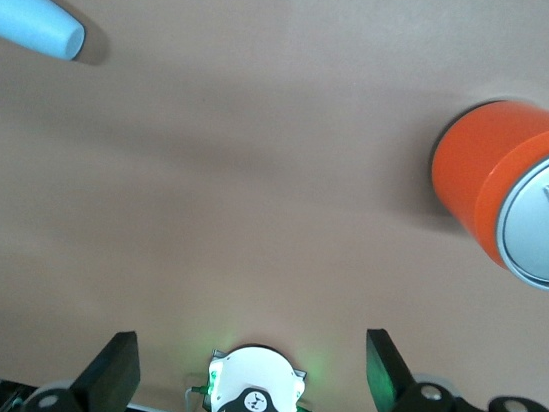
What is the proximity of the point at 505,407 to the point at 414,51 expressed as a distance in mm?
503

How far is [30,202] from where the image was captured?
0.657 meters

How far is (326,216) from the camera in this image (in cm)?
61.7

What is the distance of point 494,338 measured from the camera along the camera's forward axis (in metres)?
0.684

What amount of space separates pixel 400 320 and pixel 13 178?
704 millimetres

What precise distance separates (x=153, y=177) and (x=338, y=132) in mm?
298

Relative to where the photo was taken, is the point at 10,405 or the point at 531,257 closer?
the point at 531,257

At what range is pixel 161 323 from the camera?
73.9 cm

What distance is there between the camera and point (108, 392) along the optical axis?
126mm

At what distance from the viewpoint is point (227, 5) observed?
50.6cm

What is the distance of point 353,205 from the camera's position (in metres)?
0.606

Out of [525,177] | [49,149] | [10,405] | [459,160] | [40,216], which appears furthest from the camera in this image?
[10,405]

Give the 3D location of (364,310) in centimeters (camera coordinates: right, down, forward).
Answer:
(15.9, 18.4, 68.5)

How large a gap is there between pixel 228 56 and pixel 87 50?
0.205 meters

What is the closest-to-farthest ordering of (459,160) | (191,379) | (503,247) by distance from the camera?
(503,247)
(459,160)
(191,379)

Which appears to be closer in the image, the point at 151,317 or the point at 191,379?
the point at 151,317

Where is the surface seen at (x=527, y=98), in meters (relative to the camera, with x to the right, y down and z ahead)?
(0.347, -0.148, 0.519)

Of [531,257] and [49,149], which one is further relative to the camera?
[49,149]

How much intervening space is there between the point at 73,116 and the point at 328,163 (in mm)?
396

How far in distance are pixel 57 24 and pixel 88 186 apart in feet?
0.820

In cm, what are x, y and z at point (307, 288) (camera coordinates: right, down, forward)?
(5.7, 14.3, 67.6)

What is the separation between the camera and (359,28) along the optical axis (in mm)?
503

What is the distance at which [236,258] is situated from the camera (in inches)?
26.16
